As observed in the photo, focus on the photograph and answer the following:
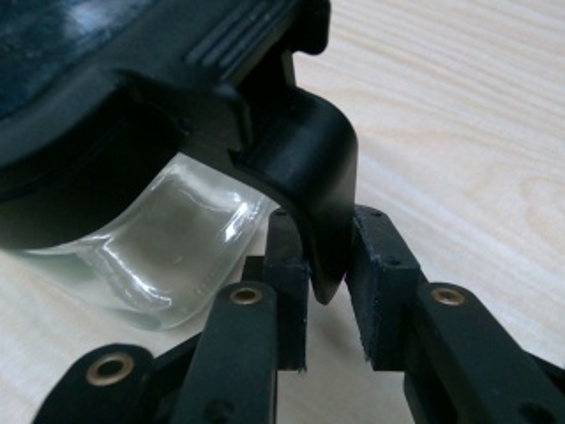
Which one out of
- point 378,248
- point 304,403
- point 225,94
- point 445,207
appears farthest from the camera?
point 445,207

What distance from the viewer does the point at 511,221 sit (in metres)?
0.135

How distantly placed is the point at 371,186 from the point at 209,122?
98 millimetres

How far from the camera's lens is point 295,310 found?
2.98 inches

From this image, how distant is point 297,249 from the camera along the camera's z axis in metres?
0.081

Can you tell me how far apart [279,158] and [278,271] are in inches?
0.89

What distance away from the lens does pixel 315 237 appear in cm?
7.3

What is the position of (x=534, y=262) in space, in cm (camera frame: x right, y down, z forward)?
(8.6, 1.7, 12.8)

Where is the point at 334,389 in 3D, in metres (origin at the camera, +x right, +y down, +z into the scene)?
(0.015, 0.051, 0.110)

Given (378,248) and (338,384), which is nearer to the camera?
(378,248)

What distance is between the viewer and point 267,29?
5.6 cm

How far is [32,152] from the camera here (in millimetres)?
50

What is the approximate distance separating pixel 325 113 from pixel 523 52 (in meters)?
0.161

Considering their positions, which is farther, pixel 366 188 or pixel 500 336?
pixel 366 188

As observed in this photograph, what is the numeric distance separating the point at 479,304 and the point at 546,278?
0.259 ft

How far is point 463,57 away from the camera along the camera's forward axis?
17.6 cm

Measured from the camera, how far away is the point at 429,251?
13.0cm

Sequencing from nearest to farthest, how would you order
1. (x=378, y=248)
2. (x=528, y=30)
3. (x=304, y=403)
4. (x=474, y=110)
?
1. (x=378, y=248)
2. (x=304, y=403)
3. (x=474, y=110)
4. (x=528, y=30)

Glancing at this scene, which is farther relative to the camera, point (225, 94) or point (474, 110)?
point (474, 110)

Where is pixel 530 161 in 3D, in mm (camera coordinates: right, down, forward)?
(97, -20, 147)

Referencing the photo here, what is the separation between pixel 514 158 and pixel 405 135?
0.142 ft

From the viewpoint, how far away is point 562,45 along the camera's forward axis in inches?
7.05

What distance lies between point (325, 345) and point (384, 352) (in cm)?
4.2
